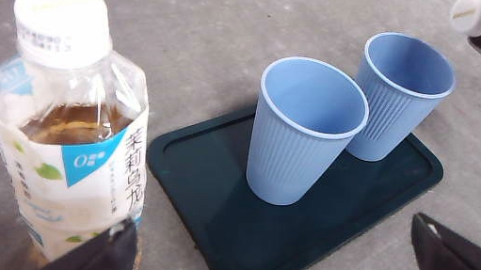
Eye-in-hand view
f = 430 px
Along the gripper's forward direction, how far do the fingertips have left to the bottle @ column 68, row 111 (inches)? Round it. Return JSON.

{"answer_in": 2}

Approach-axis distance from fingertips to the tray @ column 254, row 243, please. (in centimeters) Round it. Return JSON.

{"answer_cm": 18}

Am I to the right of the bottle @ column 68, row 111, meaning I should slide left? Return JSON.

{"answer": true}

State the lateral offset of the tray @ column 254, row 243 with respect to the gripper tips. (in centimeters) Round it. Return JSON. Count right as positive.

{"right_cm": -2}

